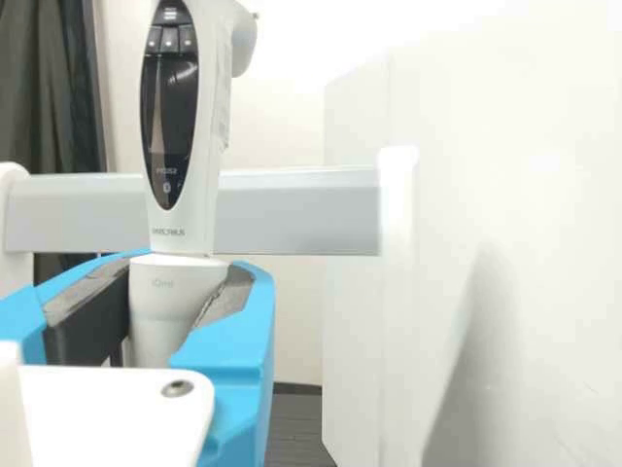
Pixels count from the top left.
Camera-to-grey rail at (296,215) range? Spell it out. -> Two hundred forty-one millimetres.
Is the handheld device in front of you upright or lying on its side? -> Upright
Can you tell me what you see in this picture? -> A white handheld electronic device with a dark display is held between blue and grey gripper jaws, with a grey rail, white panels and a dark curtain behind it.
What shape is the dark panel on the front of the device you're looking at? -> A long, pointed oval
